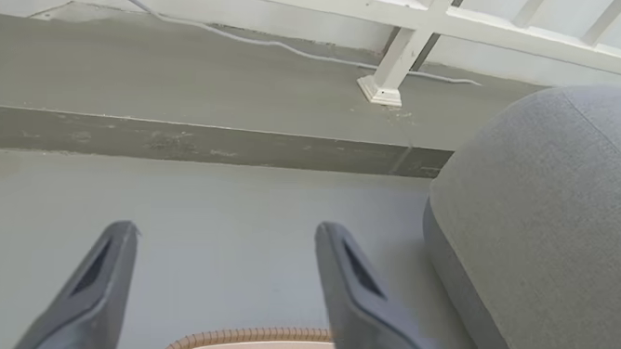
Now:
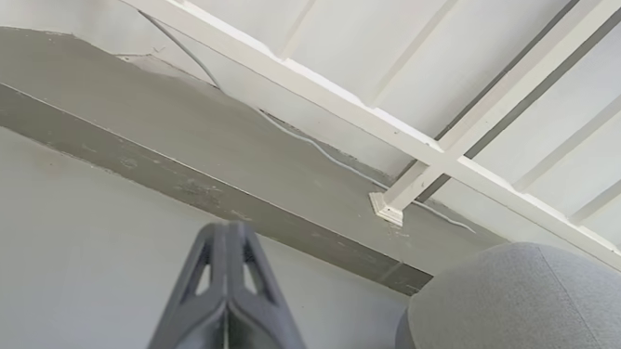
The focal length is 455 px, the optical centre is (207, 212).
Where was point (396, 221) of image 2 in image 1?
[394, 102]
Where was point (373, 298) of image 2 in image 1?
[389, 193]
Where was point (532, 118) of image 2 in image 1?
out of view
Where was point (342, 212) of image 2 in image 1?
[332, 111]
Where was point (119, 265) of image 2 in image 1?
hidden
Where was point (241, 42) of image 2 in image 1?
out of view
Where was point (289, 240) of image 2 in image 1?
[284, 162]
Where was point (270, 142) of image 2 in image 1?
[233, 58]
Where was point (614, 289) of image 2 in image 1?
out of view
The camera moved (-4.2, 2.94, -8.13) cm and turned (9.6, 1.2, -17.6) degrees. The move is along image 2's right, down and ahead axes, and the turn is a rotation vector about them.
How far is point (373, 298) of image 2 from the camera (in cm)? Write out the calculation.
Match in image 1: (389, 193)
Lens distortion: small
With the camera's turn undone = (389, 193) rotated by (-9.6, -1.2, 17.6) degrees = (367, 323)
Disparity in y = 323 - 298 = 25 px
Pixels from centre = 323 - 212 = 111 px
Depth = (focal length * move down - pixels from centre * move ahead) / disparity = (455 * 2.94 - 111 * (-8.13)) / 25 = (1337.7 - (-902.43)) / 25 = 2240.13 / 25 = 89.6 cm
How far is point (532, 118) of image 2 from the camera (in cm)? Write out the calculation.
Match in image 1: out of view, so can't triangulate
Estimated depth ≈ 102.0 cm
